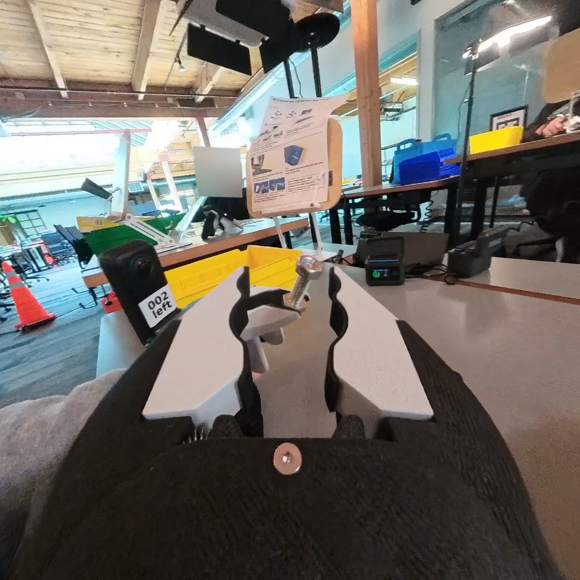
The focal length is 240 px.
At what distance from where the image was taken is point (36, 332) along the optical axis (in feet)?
8.389

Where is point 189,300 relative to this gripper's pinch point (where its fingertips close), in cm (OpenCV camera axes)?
(-15.1, 2.9, 21.4)

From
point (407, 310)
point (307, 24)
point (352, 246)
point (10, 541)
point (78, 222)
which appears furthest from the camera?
point (307, 24)

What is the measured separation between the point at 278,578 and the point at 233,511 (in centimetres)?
1.1

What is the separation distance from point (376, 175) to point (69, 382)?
336.5 cm

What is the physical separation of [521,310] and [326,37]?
2.446 metres

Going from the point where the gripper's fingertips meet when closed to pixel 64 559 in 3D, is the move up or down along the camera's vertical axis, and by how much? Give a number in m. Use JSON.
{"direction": "down", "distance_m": 0.057}

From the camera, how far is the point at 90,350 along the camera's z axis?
1.947 metres

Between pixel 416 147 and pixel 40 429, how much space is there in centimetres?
239.2

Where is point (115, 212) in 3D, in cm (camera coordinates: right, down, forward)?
(-49.8, -22.2, 69.7)

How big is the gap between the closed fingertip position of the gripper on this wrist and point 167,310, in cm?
16.9

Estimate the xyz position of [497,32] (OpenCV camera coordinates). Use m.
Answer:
(0.943, -1.173, 1.108)

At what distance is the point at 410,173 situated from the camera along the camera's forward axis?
1730 millimetres

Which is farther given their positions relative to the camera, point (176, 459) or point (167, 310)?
point (167, 310)

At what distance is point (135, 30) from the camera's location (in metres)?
3.590

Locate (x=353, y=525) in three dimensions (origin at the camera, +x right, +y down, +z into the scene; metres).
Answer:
(0.011, 0.040, 0.041)

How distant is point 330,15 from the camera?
64.85 inches

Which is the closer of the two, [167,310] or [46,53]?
[167,310]

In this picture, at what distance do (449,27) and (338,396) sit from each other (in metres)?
4.612

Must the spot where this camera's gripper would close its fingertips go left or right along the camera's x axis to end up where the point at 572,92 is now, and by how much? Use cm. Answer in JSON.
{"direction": "right", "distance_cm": 120.8}

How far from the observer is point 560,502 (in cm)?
15.8

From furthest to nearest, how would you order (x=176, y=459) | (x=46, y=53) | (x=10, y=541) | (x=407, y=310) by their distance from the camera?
(x=46, y=53)
(x=407, y=310)
(x=10, y=541)
(x=176, y=459)

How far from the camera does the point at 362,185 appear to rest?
293.3cm

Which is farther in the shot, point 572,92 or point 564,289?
point 572,92

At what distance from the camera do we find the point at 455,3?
2707 mm

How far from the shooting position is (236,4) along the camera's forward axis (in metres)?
0.592

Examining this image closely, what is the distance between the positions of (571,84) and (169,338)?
70.54 inches
